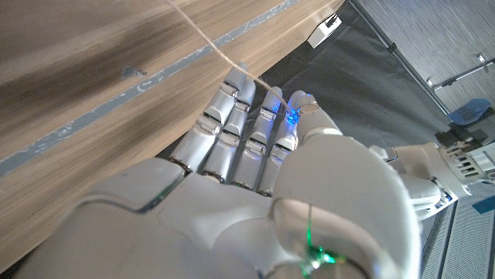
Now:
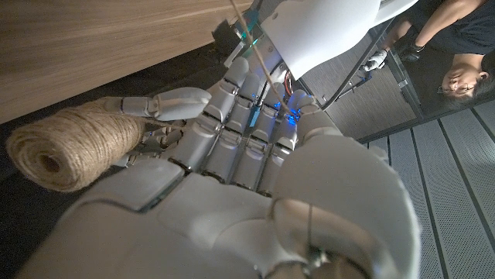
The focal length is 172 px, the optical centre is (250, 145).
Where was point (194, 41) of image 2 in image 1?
[290, 47]
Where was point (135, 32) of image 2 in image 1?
[252, 59]
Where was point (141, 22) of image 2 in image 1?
[258, 49]
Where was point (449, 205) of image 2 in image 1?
out of view
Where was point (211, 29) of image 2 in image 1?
[308, 30]
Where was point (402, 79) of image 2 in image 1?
out of view
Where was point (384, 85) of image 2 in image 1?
out of view
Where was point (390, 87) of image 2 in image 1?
out of view
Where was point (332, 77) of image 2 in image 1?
[447, 52]
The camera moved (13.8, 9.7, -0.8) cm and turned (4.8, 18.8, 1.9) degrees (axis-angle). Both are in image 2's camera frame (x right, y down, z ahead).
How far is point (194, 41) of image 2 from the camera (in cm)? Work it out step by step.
In image 1: (290, 47)
Lens distortion: small, but non-square pixels can throw off triangulation
Depth by eye ≈ 65.5 cm
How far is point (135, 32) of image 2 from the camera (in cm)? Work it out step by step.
In image 1: (252, 59)
Lens distortion: small, but non-square pixels can throw off triangulation
Depth by eye ≈ 41.2 cm
